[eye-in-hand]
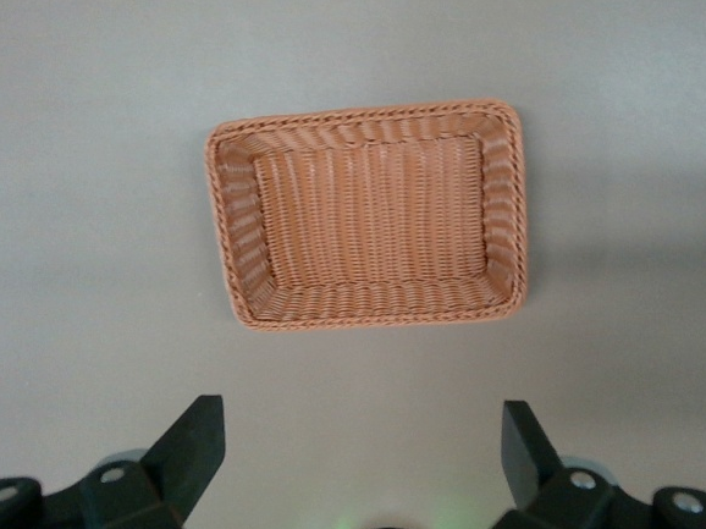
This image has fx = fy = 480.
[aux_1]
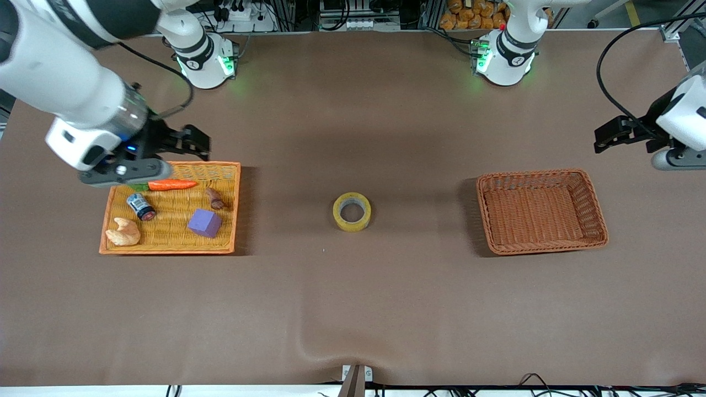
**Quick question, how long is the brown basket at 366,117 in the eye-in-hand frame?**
347 mm

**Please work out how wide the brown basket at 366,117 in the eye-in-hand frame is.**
240 mm

